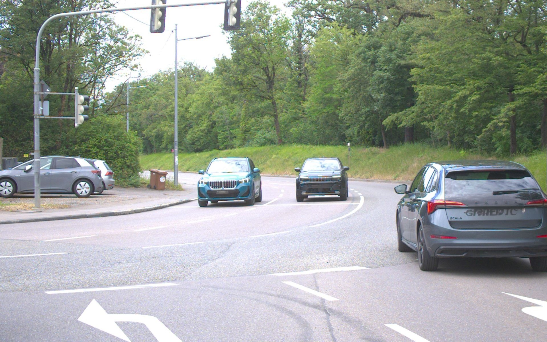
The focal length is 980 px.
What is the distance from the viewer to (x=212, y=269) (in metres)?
13.0

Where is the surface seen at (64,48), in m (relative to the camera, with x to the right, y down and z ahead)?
(-10.49, -5.97, 49.48)

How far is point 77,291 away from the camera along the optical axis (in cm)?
1078

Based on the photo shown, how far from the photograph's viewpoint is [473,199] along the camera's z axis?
38.7 feet

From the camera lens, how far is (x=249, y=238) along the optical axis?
60.9ft

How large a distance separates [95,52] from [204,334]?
130ft

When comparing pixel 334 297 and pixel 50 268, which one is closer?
pixel 334 297

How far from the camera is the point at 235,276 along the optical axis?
12.2 metres

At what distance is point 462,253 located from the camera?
11662mm

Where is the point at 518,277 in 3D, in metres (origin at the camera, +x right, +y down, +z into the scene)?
(3.13, 1.39, 12.40)

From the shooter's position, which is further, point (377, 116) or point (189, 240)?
point (377, 116)

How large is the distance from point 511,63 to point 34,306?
1468 inches

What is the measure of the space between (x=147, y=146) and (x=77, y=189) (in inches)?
485

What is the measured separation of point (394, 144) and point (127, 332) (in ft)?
222

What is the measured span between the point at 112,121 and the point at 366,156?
90.5 ft

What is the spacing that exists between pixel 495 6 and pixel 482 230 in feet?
117

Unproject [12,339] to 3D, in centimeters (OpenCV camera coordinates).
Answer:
(-207, 137, 781)

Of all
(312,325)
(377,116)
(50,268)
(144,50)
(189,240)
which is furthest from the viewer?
(377,116)

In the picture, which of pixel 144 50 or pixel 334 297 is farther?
pixel 144 50

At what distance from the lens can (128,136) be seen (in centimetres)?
4753

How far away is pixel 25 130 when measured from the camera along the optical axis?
47815mm

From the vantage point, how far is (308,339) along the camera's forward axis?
7.91 metres

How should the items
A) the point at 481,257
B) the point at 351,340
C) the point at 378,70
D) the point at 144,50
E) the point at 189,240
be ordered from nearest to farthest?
the point at 351,340
the point at 481,257
the point at 189,240
the point at 144,50
the point at 378,70
